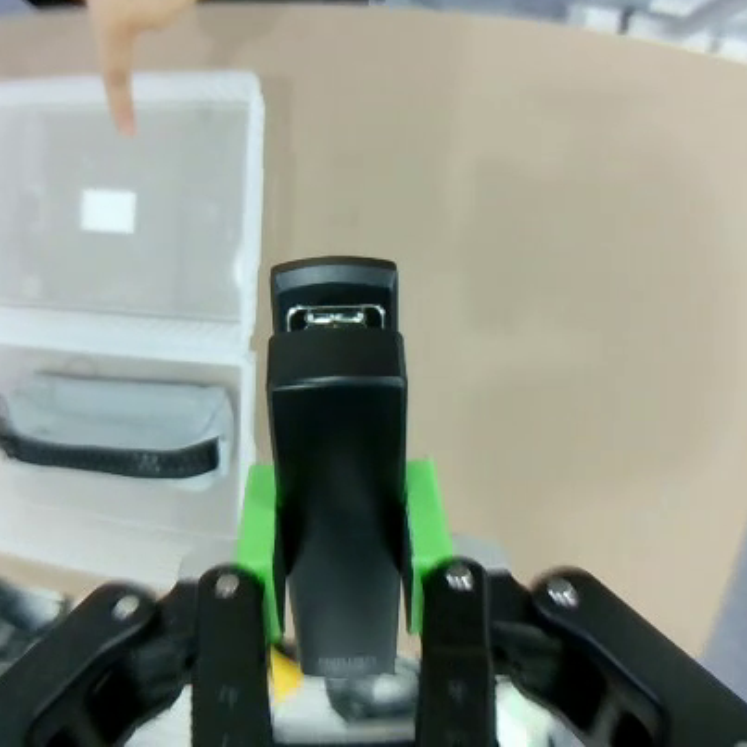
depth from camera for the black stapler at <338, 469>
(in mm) 123 mm or so.
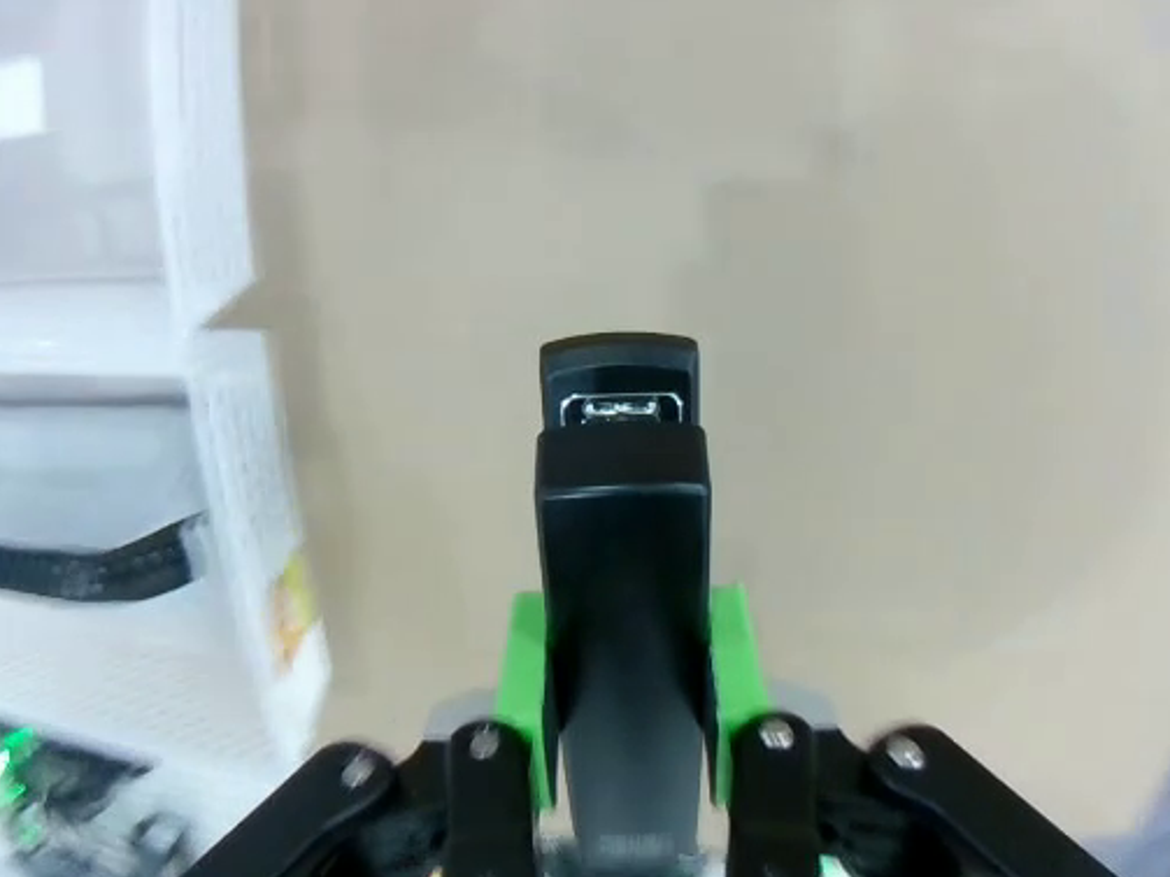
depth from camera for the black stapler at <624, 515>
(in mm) 119 mm or so.
